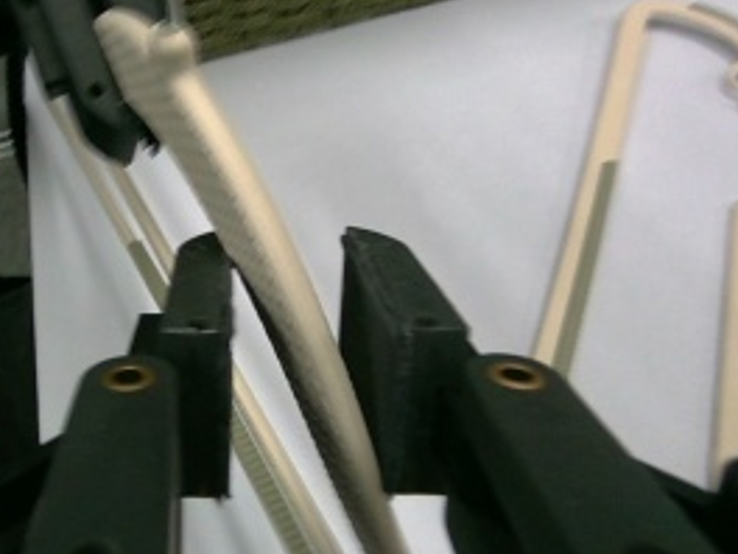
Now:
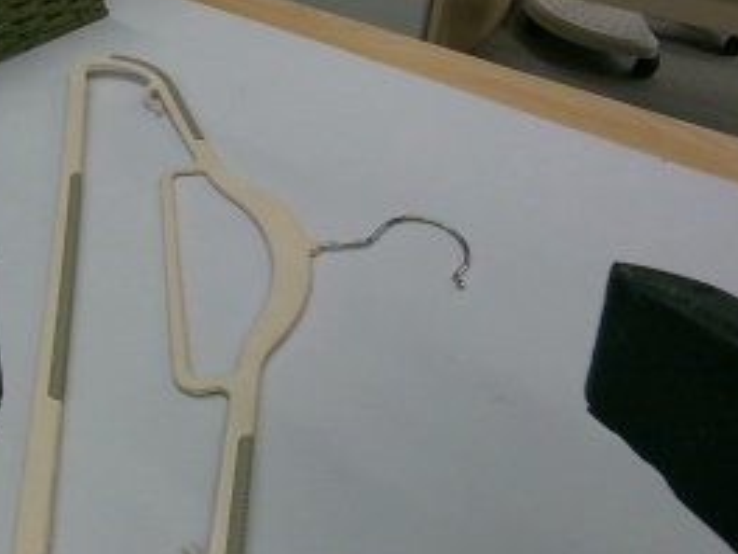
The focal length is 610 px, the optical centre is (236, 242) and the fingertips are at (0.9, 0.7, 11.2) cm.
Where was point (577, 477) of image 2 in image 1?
out of view
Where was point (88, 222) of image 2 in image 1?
[611, 234]
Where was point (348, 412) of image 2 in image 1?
out of view
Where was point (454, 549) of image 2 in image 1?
out of view
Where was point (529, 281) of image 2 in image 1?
out of view
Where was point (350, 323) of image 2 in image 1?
out of view
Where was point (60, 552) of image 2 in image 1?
out of view
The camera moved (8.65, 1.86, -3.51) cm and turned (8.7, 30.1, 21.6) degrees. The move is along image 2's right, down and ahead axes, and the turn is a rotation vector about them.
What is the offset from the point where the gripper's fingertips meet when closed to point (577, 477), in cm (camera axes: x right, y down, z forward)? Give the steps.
Same point in image 1: out of view, so can't triangulate
Estimated depth ≈ 22.1 cm
Right of the camera ≈ 12.5 cm
Down from the camera ≈ 8.6 cm
From the fingertips = (right, down, depth) - fingertips = (12.5, 8.6, 22.1) - (0.9, 0.7, 11.2) = (11.6, 7.9, 10.9) cm
Between the fingers? no
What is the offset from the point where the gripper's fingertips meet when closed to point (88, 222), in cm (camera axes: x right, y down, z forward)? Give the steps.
Same point in image 1: (611, 234)
Lens distortion: small
Corrected for the turn = (611, 234) rotated by (-8.7, -30.1, -21.6) degrees = (249, 259)
Disparity in x = 249 - 88 = 161 px
Pixels from centre = 249 - 236 = 13 px
Depth = (focal length · move right - pixels from centre · move ahead) / disparity = (610 · 8.65 - 13 · (-3.51)) / 161 = (5276.5 - (-45.63)) / 161 = 5322.13 / 161 = 33.1 cm
Right of the camera = (x - centre x) · depth / focal length = (88 - 236) · 33.1 / 610 = -8.0 cm
Down from the camera = (y - centre y) · depth / focal length = (222 - 242) · 33.1 / 610 = -1.1 cm
From the fingertips = (right, down, depth) - fingertips = (-8.0, -1.1, 33.1) - (0.9, 0.7, 11.2) = (-8.9, -1.8, 21.9) cm
Between the fingers? no
